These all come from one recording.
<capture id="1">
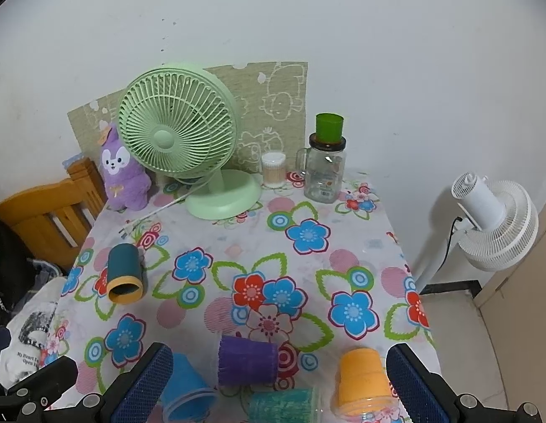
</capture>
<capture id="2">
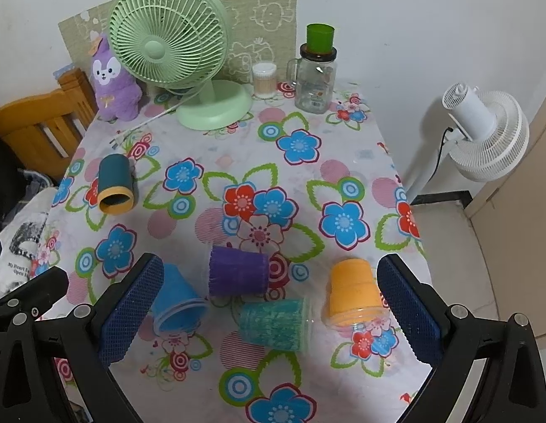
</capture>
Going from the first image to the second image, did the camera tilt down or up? down
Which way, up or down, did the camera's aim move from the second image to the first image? up
